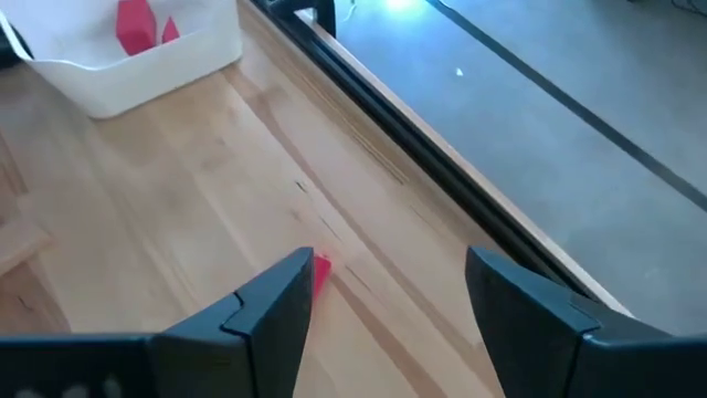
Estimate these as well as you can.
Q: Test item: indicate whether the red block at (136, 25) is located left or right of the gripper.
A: left
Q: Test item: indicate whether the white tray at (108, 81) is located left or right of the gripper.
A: left
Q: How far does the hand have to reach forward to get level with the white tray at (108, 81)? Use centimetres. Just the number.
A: 25.9
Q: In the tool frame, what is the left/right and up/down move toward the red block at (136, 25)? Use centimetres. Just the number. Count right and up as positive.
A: (-25.9, 9.8)
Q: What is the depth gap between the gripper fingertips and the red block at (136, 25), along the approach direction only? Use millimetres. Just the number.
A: 338
